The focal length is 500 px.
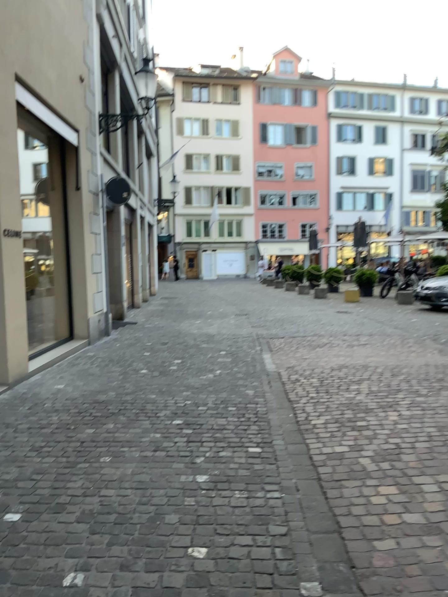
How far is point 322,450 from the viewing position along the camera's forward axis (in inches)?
136

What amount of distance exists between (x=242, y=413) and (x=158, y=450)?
1101 millimetres

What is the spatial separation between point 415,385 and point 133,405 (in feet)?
8.84

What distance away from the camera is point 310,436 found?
12.3 feet

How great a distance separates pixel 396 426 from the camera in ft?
12.5

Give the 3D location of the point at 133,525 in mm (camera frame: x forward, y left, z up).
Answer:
(2498, 453, -1172)

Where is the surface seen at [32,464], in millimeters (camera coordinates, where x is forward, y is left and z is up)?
(3254, 1248, -1129)

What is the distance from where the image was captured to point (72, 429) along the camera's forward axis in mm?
3906

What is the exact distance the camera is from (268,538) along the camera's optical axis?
7.82ft

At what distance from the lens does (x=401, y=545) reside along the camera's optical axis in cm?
228

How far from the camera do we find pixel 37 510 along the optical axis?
8.66ft

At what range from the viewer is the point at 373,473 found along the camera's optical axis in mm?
3029

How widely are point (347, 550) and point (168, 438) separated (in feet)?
5.79

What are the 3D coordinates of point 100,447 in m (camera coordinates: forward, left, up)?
(3.52, 0.87, -1.11)

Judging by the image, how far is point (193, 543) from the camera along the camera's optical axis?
2340mm
